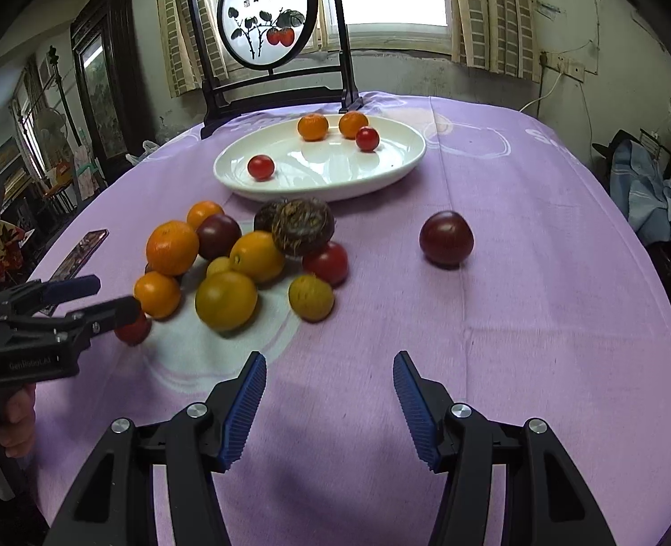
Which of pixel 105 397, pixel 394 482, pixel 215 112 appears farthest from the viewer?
pixel 215 112

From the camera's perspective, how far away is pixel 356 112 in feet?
1.166

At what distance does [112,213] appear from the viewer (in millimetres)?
345

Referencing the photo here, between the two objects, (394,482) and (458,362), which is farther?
(458,362)

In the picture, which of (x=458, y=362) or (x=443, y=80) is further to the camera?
(x=443, y=80)

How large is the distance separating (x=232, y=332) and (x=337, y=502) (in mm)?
123

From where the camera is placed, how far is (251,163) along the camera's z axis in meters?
0.288

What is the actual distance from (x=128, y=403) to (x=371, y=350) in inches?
6.72

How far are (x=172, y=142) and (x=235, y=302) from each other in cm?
62.1

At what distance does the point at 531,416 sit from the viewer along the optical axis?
0.350 ft

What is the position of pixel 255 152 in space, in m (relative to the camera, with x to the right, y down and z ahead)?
(-0.114, -0.176, 0.363)

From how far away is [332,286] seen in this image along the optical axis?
19.1 centimetres

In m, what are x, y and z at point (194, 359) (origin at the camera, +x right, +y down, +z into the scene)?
(-0.092, 0.056, 0.157)

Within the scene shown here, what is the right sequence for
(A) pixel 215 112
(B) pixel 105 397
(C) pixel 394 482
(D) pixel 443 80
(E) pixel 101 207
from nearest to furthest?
(C) pixel 394 482, (B) pixel 105 397, (E) pixel 101 207, (A) pixel 215 112, (D) pixel 443 80

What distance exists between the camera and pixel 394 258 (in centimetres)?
20.4

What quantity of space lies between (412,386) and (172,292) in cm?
17.6

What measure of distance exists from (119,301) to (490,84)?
49.66 inches

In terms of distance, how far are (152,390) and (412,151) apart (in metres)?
0.348

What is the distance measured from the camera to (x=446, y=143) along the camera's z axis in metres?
0.343

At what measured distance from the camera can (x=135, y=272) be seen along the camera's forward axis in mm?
230

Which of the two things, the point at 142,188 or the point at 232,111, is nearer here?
the point at 142,188

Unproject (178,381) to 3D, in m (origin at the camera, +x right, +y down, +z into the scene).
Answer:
(-0.101, 0.068, 0.146)

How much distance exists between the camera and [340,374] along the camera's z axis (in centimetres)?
14.5
